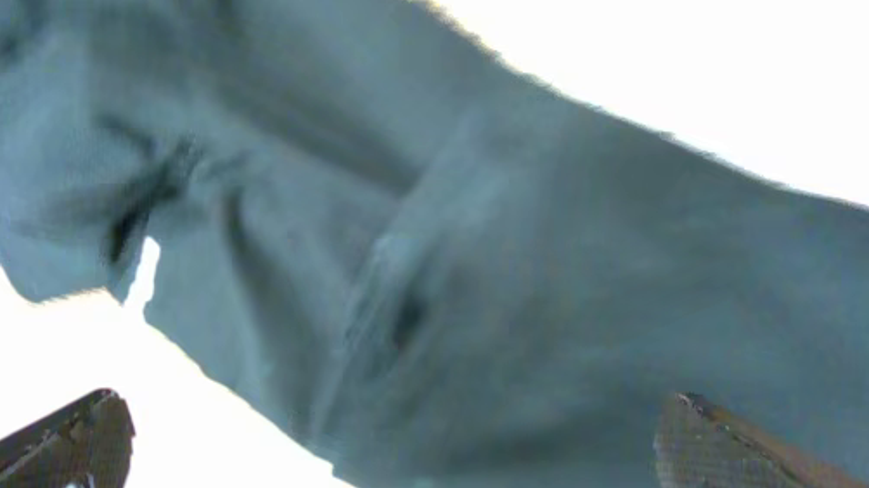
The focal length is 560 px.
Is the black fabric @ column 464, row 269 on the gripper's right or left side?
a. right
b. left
a. right
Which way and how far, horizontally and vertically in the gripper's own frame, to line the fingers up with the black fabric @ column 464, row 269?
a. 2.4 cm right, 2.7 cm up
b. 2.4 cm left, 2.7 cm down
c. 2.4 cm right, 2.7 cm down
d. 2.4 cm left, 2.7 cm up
c. 2.4 cm right, 2.7 cm down
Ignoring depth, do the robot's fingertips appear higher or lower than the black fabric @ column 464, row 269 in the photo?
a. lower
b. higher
a. lower
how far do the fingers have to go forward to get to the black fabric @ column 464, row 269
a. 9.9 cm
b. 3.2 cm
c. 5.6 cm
a. 9.9 cm
